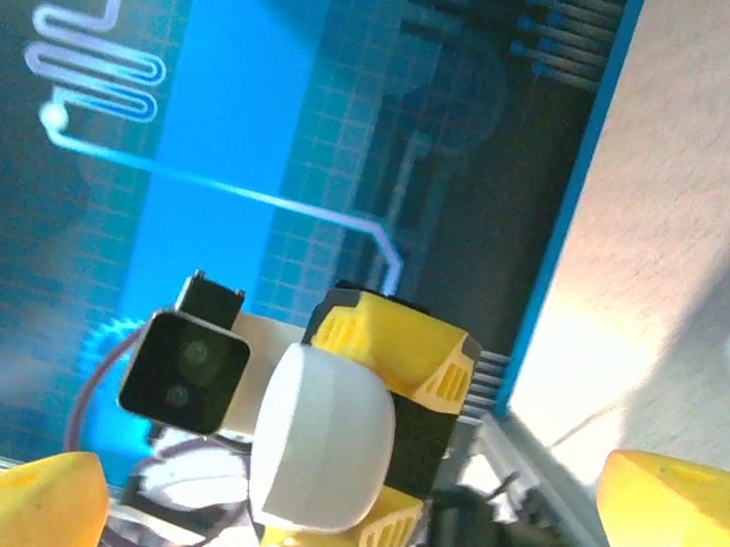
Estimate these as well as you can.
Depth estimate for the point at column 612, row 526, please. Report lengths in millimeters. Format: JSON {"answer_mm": 90}
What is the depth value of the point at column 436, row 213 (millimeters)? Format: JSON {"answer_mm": 788}
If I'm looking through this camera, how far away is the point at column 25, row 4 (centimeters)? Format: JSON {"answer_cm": 72.0}
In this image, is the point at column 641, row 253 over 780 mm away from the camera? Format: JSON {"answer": false}
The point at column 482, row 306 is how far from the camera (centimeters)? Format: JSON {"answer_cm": 80.9}
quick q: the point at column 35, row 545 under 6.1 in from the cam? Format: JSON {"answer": true}
